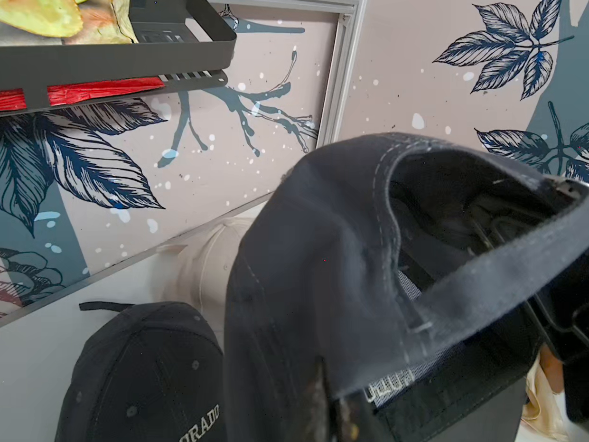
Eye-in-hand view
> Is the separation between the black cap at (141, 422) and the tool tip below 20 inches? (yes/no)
yes
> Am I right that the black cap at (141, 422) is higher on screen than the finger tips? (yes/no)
no
